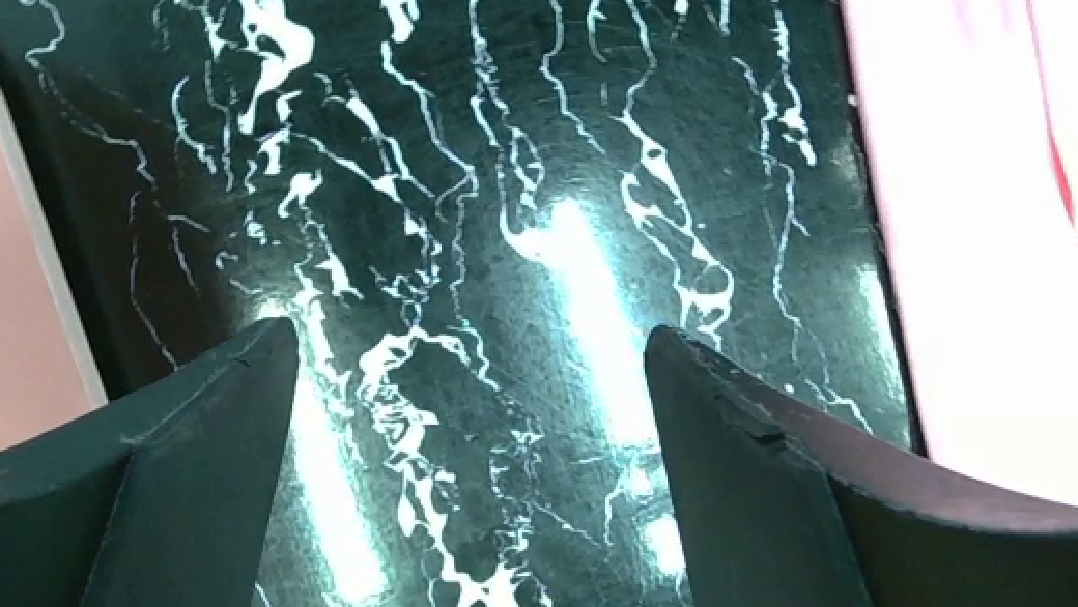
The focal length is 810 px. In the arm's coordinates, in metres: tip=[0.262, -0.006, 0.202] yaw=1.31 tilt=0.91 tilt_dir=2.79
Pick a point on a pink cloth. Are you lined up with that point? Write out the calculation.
Pink cloth: at (991, 13)
Going straight down, the gripper lands at: (423, 306)
Error right in the image ≈ 0.253 m
Error up in the image ≈ 0.135 m
Image right, in the arm's axes = (cos(yaw), sin(yaw)) = (cos(1.31), sin(1.31)) = (0.258, 0.966)
Image up, in the arm's axes = (-sin(yaw), cos(yaw)) = (-0.966, 0.258)
Move = error right * image right + error up * image up = 0.253 * (0.258, 0.966) + 0.135 * (-0.966, 0.258) = (-0.065, 0.279) m
Goal = tip + move = (0.262, -0.006) + (-0.065, 0.279) = (0.197, 0.273) m
Length of the move = sqrt((-0.065)^2 + 0.279^2) = 0.286 m
Lined up (within 0.02 m)? 0.286 >= 0.02, so no
